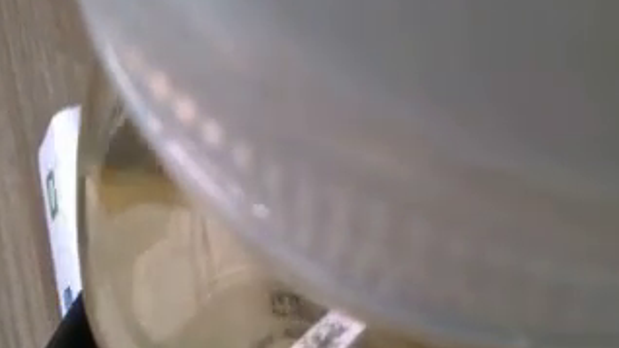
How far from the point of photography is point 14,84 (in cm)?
25.5

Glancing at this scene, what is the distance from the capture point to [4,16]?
0.861ft

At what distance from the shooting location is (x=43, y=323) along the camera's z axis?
23.2cm

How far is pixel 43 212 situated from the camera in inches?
9.61

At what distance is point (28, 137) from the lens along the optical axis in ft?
0.82
